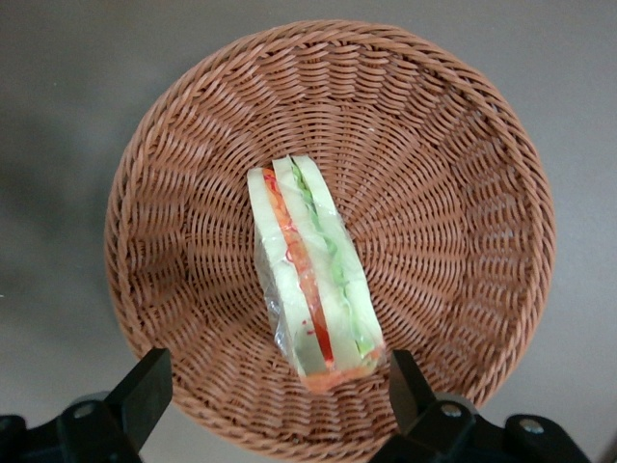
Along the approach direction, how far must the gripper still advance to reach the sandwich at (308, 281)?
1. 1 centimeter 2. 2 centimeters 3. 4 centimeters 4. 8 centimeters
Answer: 3. 4 centimeters
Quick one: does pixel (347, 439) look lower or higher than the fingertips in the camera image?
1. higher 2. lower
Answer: 2. lower
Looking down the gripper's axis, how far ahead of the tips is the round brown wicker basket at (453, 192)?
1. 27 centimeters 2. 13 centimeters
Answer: 2. 13 centimeters
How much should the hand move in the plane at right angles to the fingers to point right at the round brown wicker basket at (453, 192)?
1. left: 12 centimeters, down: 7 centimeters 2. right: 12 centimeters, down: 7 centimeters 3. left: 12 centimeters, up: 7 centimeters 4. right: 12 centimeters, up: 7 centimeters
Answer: 4. right: 12 centimeters, up: 7 centimeters
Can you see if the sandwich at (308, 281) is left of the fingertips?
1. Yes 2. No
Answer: 2. No
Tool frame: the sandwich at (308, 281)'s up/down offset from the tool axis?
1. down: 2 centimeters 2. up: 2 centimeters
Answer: 2. up: 2 centimeters
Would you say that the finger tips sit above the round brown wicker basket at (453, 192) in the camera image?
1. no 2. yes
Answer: 1. no
